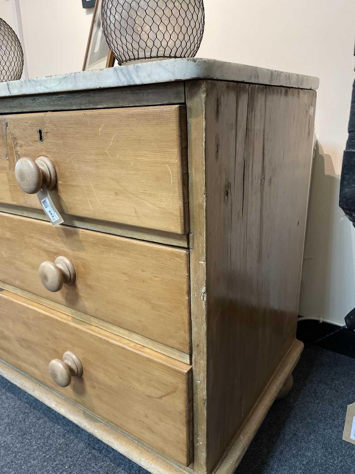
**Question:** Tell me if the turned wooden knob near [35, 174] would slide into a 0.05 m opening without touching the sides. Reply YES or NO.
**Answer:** NO.

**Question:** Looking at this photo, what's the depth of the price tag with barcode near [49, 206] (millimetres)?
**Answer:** 907 mm.

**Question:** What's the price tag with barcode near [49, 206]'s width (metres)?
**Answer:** 0.021 m.

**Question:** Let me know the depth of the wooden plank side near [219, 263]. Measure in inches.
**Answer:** 32.7 in.

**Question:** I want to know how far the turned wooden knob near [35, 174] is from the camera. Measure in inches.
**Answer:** 33.8 in.

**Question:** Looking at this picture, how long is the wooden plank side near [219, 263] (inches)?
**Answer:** 24.5 in.

